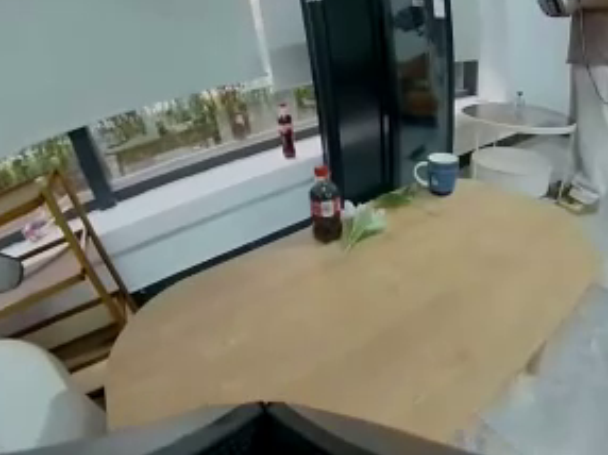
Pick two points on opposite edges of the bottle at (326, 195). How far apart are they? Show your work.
True size ≈ 14.6 cm
Edge pixels: (326, 166), (326, 241)
Apparent size = 241 - 166 = 75 px
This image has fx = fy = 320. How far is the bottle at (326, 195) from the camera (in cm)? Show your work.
Depth = focal length * true size / apparent size = 320 * 14.6 / 75 = 62.3 cm
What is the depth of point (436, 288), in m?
0.485
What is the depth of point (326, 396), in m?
0.369
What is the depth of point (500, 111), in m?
1.381
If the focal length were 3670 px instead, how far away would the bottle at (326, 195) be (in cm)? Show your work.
Depth = focal length * true size / apparent size = 3670 * 14.6 / 75 = 714.4 cm
